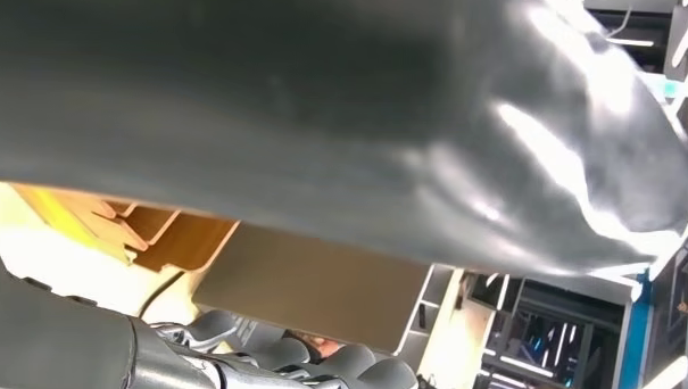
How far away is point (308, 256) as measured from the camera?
47.0 cm

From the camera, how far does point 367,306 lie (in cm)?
39.7

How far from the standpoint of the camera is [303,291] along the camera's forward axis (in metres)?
0.440

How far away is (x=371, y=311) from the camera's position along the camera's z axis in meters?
0.393

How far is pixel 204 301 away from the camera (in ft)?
1.619

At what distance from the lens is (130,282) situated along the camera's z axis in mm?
437

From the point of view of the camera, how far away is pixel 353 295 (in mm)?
413
